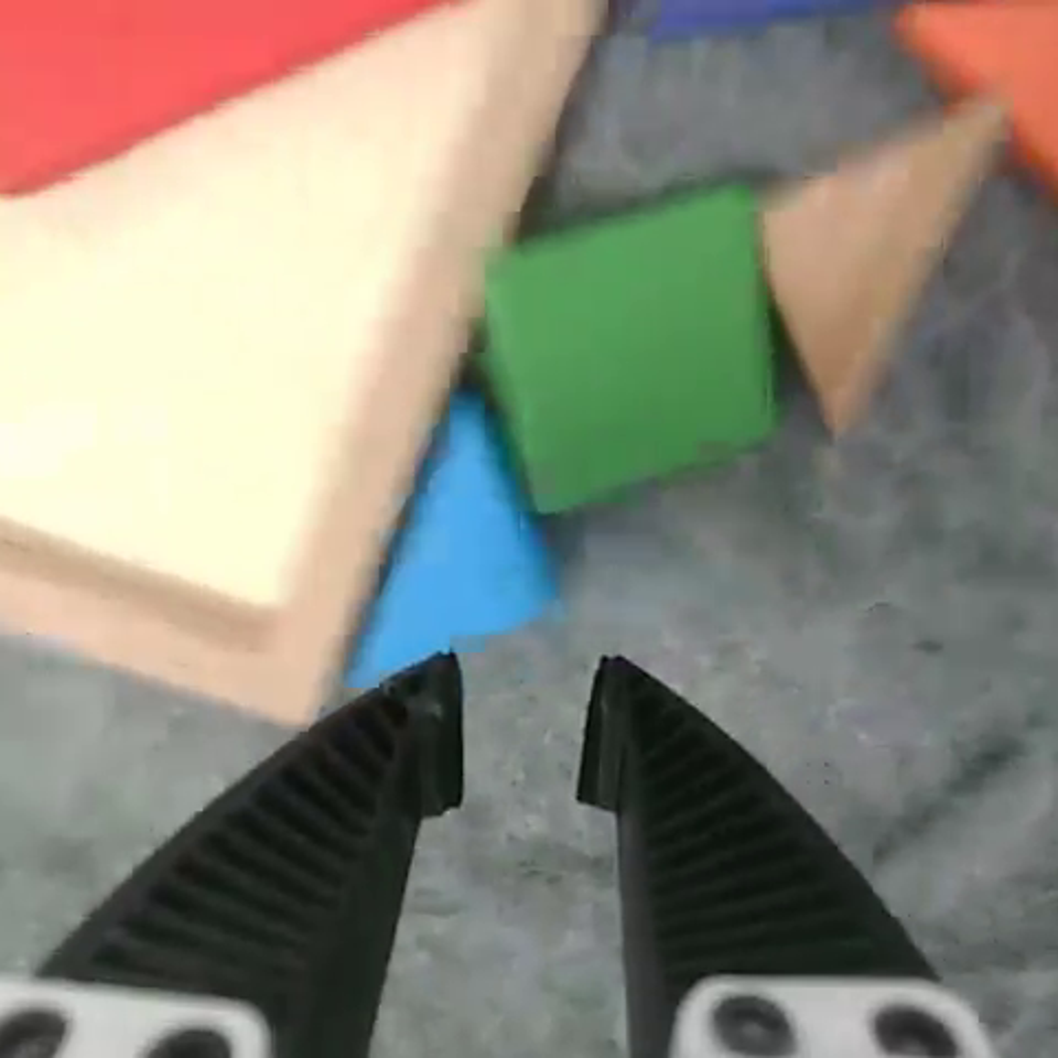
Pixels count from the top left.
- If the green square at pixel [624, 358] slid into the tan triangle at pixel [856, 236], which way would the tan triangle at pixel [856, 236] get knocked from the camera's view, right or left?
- Right
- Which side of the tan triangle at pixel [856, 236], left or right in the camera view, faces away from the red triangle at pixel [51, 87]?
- Right
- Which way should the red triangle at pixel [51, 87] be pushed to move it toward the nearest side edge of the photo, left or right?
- Left
